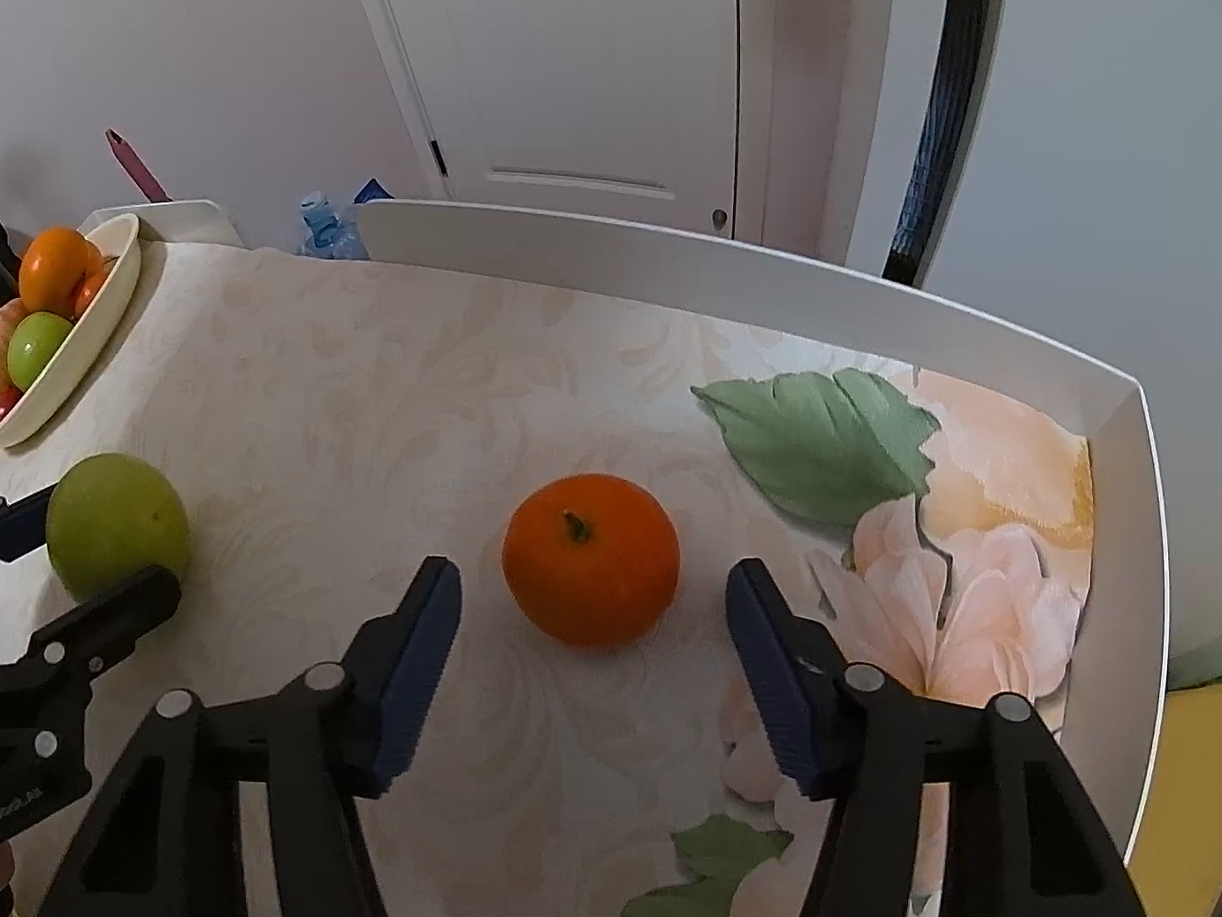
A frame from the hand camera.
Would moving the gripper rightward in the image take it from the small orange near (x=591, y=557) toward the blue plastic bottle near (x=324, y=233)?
No.

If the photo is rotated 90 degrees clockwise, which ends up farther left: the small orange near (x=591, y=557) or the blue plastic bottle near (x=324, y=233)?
The small orange.

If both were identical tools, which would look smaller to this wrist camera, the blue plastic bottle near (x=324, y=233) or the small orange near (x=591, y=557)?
The blue plastic bottle.

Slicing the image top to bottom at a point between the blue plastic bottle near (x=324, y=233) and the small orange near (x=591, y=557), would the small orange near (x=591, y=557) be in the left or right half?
Right.

